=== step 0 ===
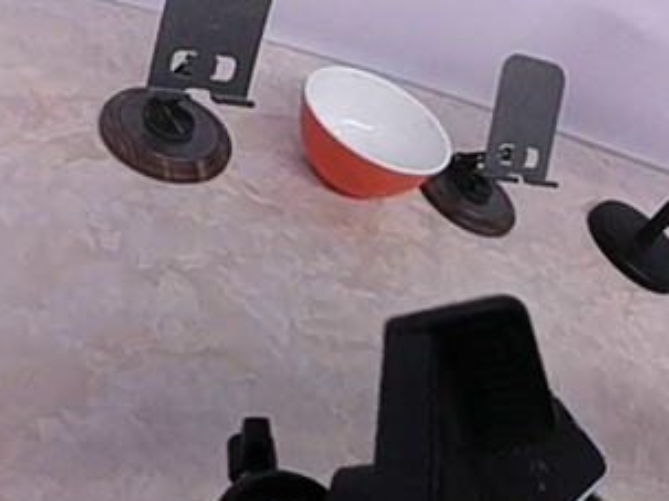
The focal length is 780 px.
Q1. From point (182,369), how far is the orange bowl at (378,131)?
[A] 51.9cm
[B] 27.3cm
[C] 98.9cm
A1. B

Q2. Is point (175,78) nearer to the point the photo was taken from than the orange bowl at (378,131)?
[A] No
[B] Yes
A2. B

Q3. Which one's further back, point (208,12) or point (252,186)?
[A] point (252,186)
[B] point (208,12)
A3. A

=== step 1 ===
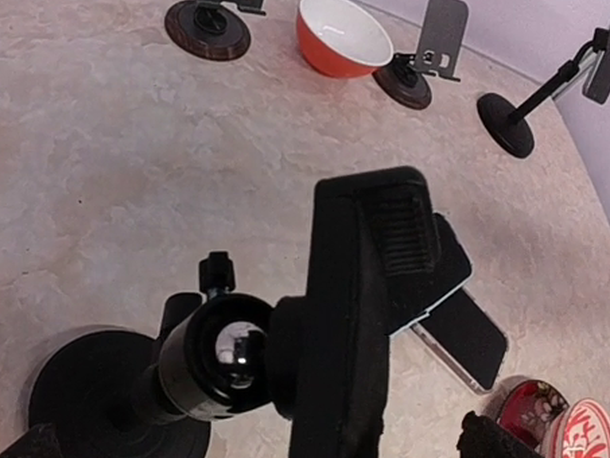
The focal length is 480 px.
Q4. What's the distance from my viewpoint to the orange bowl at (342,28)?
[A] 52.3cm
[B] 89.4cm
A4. A

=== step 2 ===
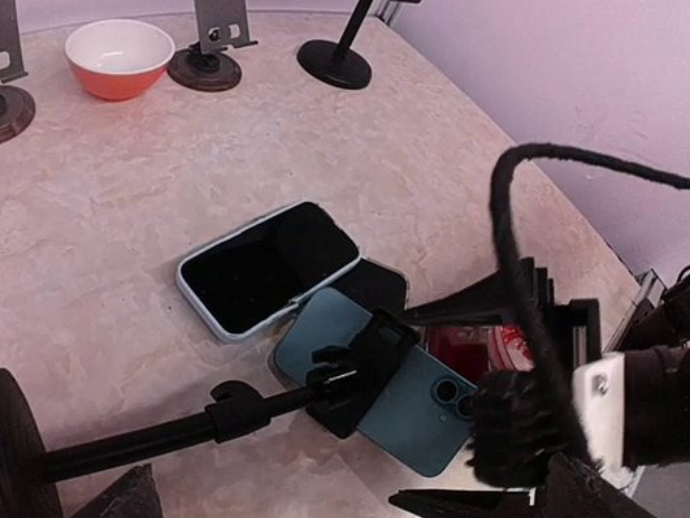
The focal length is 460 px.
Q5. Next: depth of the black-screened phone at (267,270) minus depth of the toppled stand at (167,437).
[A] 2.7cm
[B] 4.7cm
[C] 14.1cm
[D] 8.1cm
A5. C

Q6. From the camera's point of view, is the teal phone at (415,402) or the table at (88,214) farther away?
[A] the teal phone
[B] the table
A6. B

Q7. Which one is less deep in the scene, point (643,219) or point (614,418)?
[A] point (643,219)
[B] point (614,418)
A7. B

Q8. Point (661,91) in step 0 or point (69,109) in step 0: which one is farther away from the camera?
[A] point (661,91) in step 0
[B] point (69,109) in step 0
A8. A

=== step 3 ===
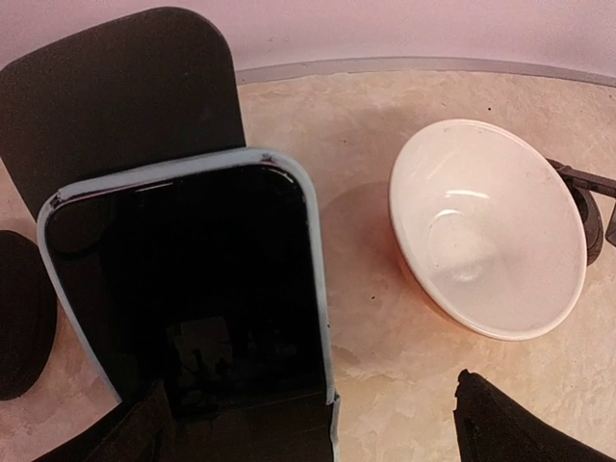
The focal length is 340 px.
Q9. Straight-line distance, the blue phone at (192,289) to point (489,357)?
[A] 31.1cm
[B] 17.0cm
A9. B

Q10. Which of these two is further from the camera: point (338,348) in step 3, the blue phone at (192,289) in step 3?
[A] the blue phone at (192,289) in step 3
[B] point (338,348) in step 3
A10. B

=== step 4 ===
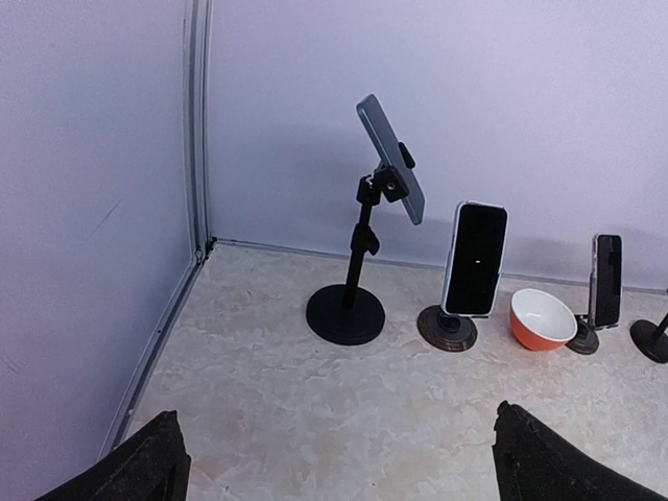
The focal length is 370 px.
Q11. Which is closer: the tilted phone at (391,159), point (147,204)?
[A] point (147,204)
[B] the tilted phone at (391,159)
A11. B

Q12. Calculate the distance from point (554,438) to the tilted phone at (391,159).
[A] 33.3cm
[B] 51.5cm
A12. A

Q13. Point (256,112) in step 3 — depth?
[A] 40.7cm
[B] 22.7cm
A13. B

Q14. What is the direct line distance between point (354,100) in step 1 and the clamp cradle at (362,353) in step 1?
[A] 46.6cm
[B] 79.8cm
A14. A

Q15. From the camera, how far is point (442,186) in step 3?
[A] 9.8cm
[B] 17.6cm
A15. B

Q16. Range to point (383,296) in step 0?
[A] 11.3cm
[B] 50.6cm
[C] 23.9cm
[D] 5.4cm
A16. B

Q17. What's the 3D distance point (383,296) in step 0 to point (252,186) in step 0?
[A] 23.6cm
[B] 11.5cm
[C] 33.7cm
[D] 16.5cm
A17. B

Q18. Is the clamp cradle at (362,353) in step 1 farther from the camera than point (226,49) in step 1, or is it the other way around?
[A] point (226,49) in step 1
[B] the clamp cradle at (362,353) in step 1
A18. A

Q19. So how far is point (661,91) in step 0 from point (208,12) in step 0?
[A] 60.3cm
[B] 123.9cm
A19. A

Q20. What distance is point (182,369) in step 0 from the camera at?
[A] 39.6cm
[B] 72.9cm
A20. A

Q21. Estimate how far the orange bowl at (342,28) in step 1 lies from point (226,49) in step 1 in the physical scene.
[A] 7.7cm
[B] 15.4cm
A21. B

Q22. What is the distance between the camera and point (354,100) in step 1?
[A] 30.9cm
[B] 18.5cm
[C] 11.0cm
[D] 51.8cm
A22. D

